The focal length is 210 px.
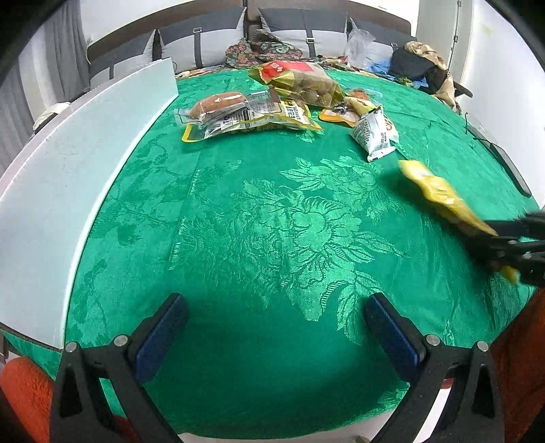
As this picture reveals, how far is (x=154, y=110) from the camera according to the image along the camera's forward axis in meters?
0.270

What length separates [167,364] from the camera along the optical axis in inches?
3.65

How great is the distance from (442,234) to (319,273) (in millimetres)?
124

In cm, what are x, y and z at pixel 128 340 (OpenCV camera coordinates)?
(-5.8, 4.2, 6.0)

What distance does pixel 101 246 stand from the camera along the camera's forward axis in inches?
5.52

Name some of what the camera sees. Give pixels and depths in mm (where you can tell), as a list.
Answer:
- yellow-edged packet (259, 119): 208 mm
- white board (68, 170)
- round tabletop (259, 218): 153 mm
- small white packet (375, 133): 184 mm
- brown bun (221, 106): 194 mm

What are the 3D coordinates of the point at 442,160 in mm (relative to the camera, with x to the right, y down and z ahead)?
(240, -106, 217)

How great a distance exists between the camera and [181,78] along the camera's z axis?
779 millimetres

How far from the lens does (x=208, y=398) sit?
0.273 feet

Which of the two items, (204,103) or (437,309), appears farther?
(204,103)

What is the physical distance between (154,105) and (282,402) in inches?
16.20

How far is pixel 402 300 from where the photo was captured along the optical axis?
0.373 ft

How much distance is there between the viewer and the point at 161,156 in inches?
8.31

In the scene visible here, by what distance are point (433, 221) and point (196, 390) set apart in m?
0.220

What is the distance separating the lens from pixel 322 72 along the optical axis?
231 mm

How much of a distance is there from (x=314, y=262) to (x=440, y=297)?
99mm

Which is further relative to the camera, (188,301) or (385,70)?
(385,70)
